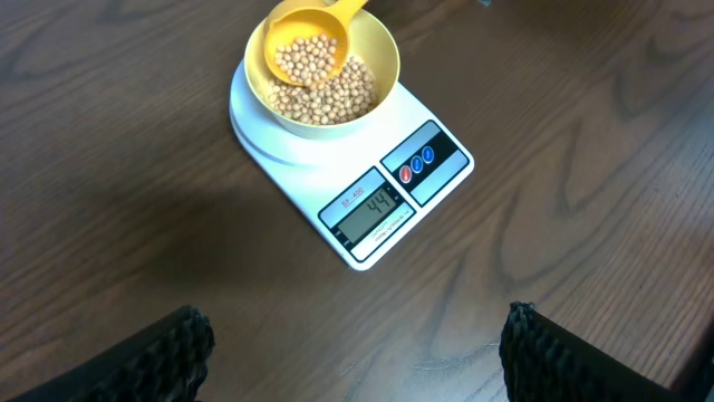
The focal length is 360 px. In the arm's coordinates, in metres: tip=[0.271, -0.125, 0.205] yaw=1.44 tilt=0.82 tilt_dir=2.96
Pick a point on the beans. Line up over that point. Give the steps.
Beans: pixel (334, 95)
Where the gripper would land: (344, 335)
Error right in the picture: about -0.014 m
Error up in the picture: about 0.193 m
Picture right, in the arm's axes = (cos(yaw), sin(yaw)) = (cos(1.44), sin(1.44)) = (0.130, 0.991)
Picture up, in the arm's axes = (-sin(yaw), cos(yaw)) = (-0.991, 0.130)
Move = error right * picture right + error up * picture up = -0.014 * (0.130, 0.991) + 0.193 * (-0.991, 0.130) = (-0.193, 0.011) m
Goal = tip + move = (0.271, -0.125) + (-0.193, 0.011) = (0.078, -0.114) m
Length of the move = sqrt((-0.193)^2 + 0.011^2) = 0.193 m
Lined up already (within 0.02 m)? 0.193 >= 0.02, so no
